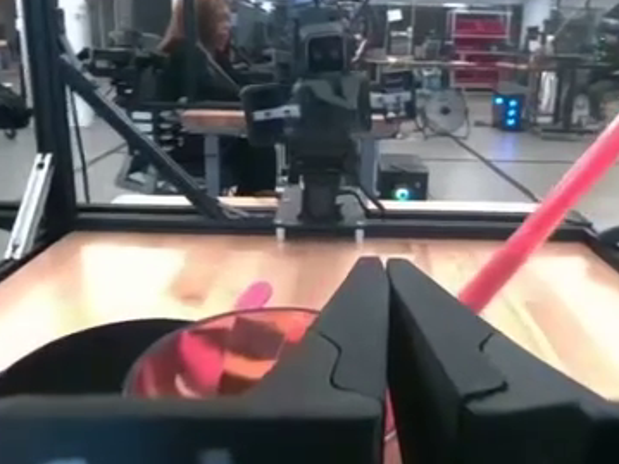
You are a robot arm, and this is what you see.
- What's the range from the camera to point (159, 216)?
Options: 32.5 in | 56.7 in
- 32.5 in
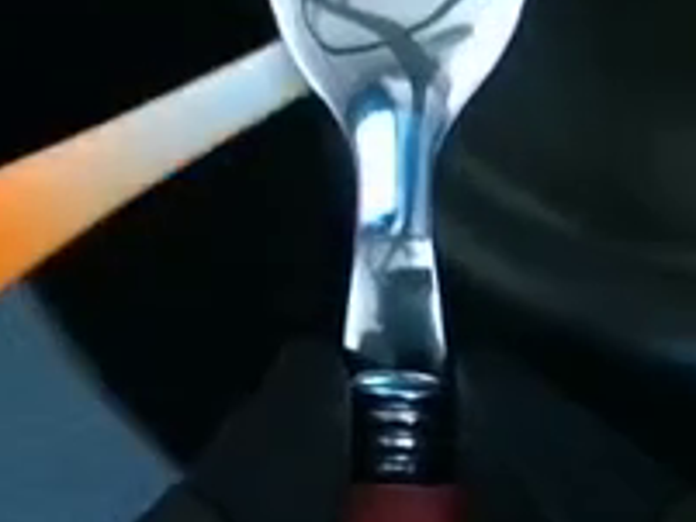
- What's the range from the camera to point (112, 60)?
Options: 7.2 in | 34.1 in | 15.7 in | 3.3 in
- 7.2 in
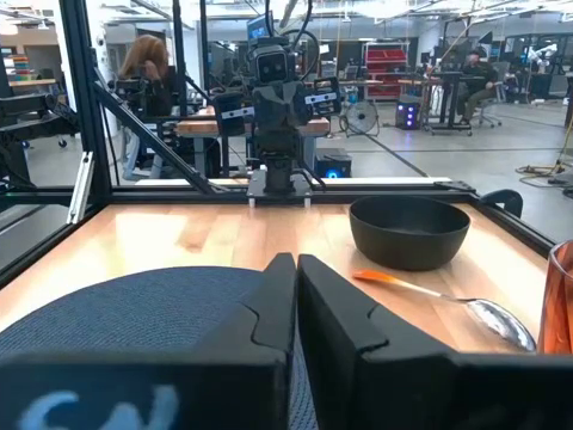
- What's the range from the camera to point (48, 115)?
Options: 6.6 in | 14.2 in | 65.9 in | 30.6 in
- 30.6 in
